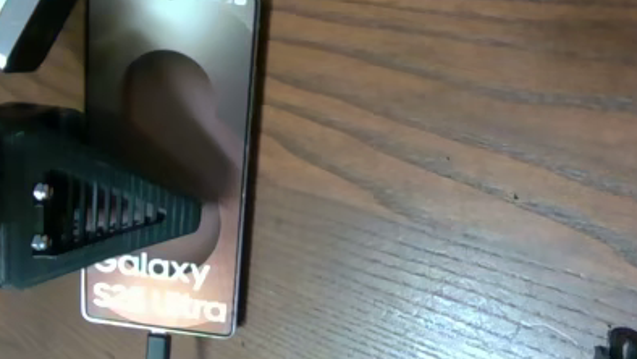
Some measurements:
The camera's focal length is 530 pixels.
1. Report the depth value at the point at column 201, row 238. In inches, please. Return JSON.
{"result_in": 9.7}
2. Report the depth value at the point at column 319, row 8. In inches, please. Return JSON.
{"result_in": 8.4}
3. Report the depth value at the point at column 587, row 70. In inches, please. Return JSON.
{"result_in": 6.4}
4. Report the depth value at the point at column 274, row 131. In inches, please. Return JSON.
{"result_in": 9.2}
